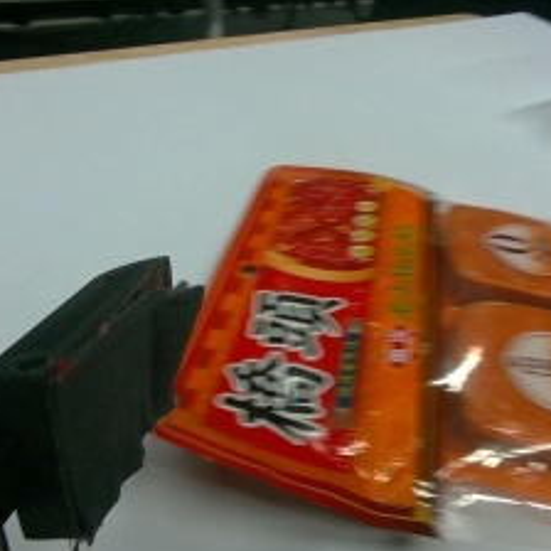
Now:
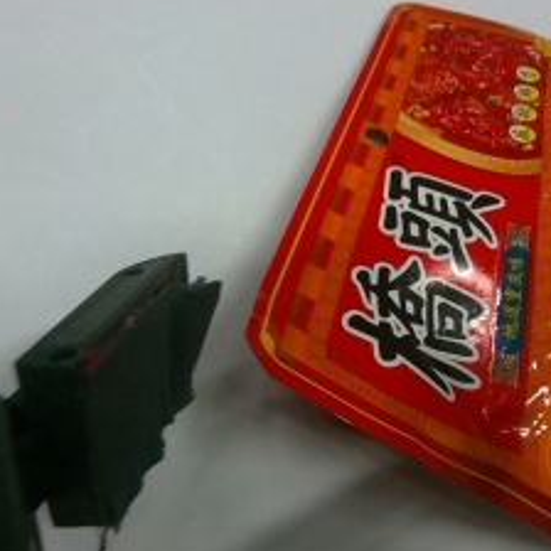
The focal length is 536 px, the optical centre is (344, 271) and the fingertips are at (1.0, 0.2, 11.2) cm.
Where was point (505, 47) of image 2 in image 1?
[350, 189]
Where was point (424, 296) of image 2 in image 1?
[282, 377]
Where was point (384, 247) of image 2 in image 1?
[253, 347]
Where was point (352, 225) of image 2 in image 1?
[229, 335]
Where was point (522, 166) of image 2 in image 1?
[360, 274]
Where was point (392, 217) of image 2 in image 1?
[262, 326]
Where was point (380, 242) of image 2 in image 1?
[249, 344]
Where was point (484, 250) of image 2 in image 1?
[330, 339]
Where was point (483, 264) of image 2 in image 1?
[329, 349]
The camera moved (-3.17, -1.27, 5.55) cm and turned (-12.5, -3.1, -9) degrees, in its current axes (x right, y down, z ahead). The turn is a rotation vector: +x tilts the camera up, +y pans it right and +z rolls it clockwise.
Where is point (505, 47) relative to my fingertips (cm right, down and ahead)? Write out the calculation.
Same point in image 1: (350, 189)
Lens distortion: small
With the camera's turn undone = (350, 189) rotated by (12.5, 3.1, 9) degrees = (403, 68)
Parallax in x = 403 - 505 = -102 px
Pixels from centre = 403 - 344 = 59 px
Depth = (focal length * move right - pixels from centre * move ahead) / parallax = (536 * (-3.17) - 59 * 5.55) / (-102) = (-1699.12 - 327.45) / (-102) = -2026.57 / (-102) = 19.9 cm
Right of the camera = (x - centre x) * depth / focal length = (505 - 344) * 19.9 / 536 = 6.0 cm
Down from the camera = (y - centre y) * depth / focal length = (47 - 271) * 19.9 / 536 = -8.3 cm
From the fingertips = (right, down, depth) - fingertips = (6.0, -8.3, 19.9) - (1.0, 0.2, 11.2) = (5.0, -8.5, 8.7) cm
Between the fingers? no
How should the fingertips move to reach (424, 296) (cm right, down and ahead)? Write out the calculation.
Same point in image 1: (282, 377)
Lens distortion: small
With the camera's turn undone = (282, 377) rotated by (12.5, 3.1, 9) degrees = (306, 250)
Parallax in x = 306 - 424 = -118 px
Pixels from centre = 306 - 344 = -38 px
Depth = (focal length * move right - pixels from centre * move ahead) / parallax = (536 * (-3.17) - (-38) * 5.55) / (-118) = (-1699.12 - (-210.9)) / (-118) = -1488.22 / (-118) = 12.6 cm
Right of the camera = (x - centre x) * depth / focal length = (424 - 344) * 12.6 / 536 = 1.9 cm
Down from the camera = (y - centre y) * depth / focal length = (296 - 271) * 12.6 / 536 = 0.6 cm
From the fingertips = (right, down, depth) - fingertips = (1.9, 0.6, 12.6) - (1.0, 0.2, 11.2) = (0.9, 0.4, 1.4) cm
Between the fingers? maybe
